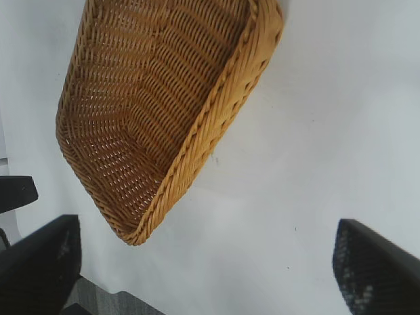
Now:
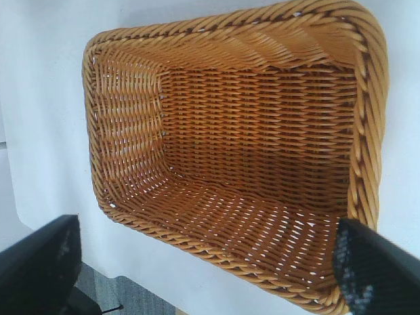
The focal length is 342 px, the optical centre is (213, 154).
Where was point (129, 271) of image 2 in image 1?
[128, 284]
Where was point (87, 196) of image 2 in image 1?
[87, 210]
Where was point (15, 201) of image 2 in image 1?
[16, 216]
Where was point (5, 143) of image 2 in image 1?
[6, 159]
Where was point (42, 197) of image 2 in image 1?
[42, 211]
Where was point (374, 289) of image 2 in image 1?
on the gripper
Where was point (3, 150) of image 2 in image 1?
[4, 165]
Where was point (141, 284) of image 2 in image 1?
[141, 297]
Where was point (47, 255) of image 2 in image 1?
on the gripper
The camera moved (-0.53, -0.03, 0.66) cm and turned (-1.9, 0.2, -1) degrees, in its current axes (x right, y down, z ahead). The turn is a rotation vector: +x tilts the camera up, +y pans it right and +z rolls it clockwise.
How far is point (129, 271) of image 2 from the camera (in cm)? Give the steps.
Same point in image 1: (128, 284)
Lens distortion: small
With the camera's turn undone = (128, 284) rotated by (1.9, -0.2, 1) degrees = (126, 270)
Parallax in x = 126 - 129 = -3 px, too small to triangulate
Depth ~ 53.1 cm
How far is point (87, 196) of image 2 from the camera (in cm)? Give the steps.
Same point in image 1: (87, 210)
Lens distortion: small
With the camera's turn undone = (87, 210) rotated by (1.9, -0.2, 1) degrees = (85, 196)
Parallax in x = 85 - 87 = -2 px, too small to triangulate
Depth ~ 56.8 cm
